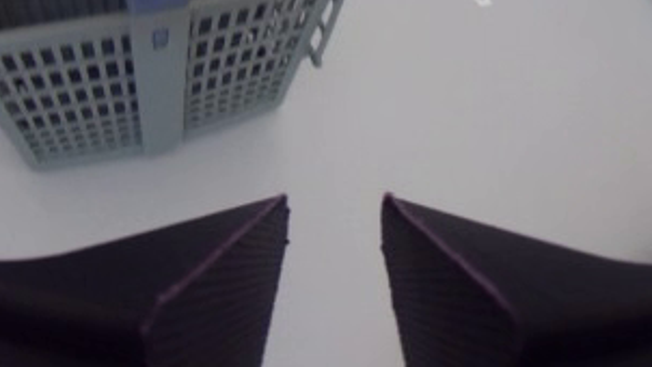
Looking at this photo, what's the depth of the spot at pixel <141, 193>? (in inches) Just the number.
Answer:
9.2
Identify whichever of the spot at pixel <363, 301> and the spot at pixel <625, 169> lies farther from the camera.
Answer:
spot at pixel <625, 169>
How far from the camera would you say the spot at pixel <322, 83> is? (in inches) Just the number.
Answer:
11.2
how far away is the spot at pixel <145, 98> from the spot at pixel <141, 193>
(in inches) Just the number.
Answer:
2.5
